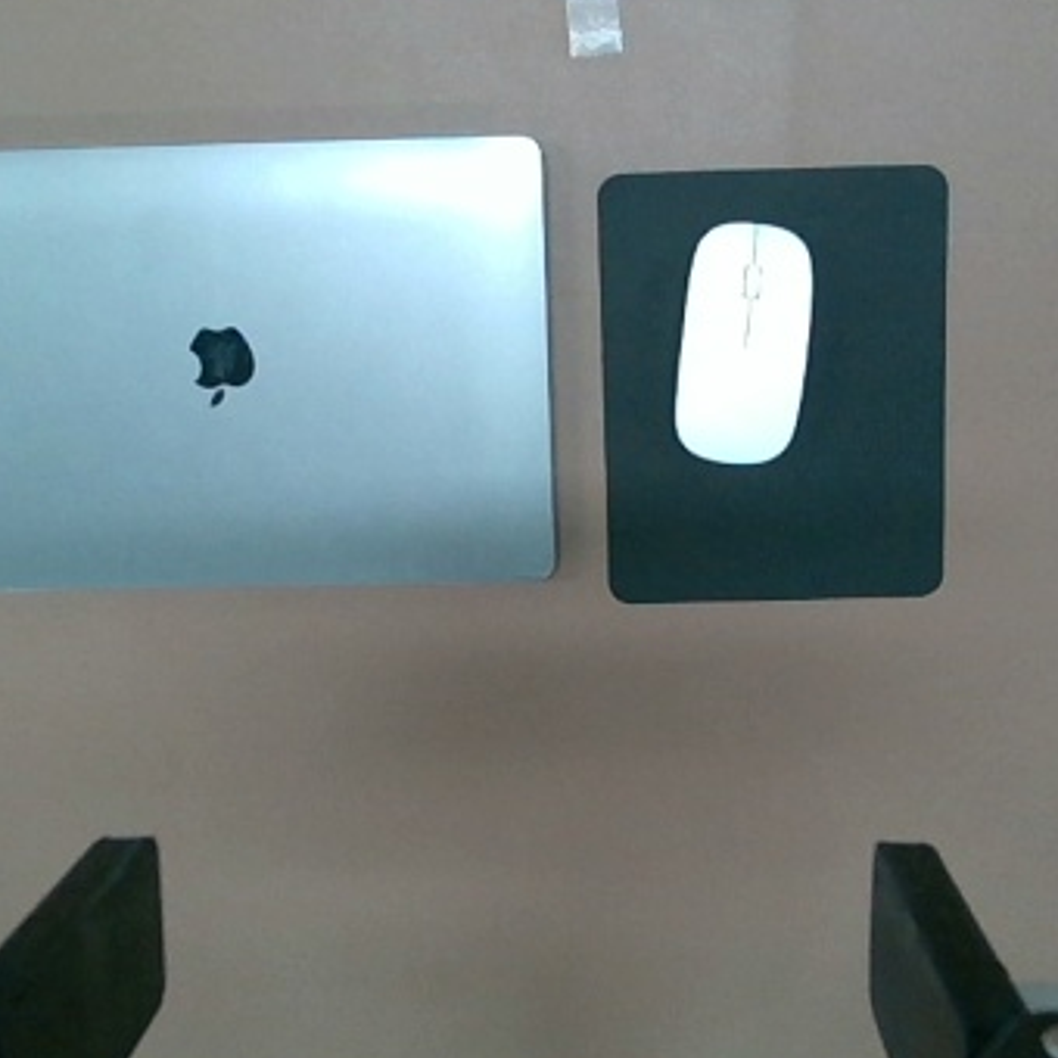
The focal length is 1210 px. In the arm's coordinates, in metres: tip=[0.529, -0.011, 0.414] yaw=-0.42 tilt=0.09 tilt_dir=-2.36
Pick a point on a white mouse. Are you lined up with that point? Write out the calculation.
White mouse: pixel (748, 315)
Spot straight below the gripper: (601, 395)
Error right in the picture ≈ 0.070 m
Error up in the picture ≈ 0.038 m
Picture right, in the arm's axes = (cos(yaw), sin(yaw)) = (cos(-0.42), sin(-0.42)) = (0.913, -0.408)
Picture up, in the arm's axes = (-sin(yaw), cos(yaw)) = (0.408, 0.913)
Move = error right · picture right + error up · picture up = 0.070 · (0.913, -0.408) + 0.038 · (0.408, 0.913) = (0.079, 0.006) m
New position = tip + move = (0.529, -0.011) + (0.079, 0.006) = (0.608, -0.005) m
Length of the move = √(0.079² + 0.006²) = 0.079 m
Lined up (within 0.02 m)? 0.079 ≥ 0.02, so no
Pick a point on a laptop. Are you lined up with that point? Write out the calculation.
Laptop: pixel (256, 362)
Spot straight below the gripper: (601, 395)
Error right in the picture ≈ -0.161 m
Error up in the picture ≈ 0.020 m
Picture right, in the arm's axes = (cos(yaw), sin(yaw)) = (cos(-0.42), sin(-0.42)) = (0.913, -0.408)
Picture up, in the arm's axes = (-sin(yaw), cos(yaw)) = (0.408, 0.913)
Move = error right · picture right + error up · picture up = -0.161 · (0.913, -0.408) + 0.020 · (0.408, 0.913) = (-0.139, 0.084) m
New position = tip + move = (0.529, -0.011) + (-0.139, 0.084) = (0.390, 0.073) m
Length of the move = √((-0.139)² + 0.084²) = 0.162 m
Lined up (within 0.02 m)? 0.162 ≥ 0.02, so no
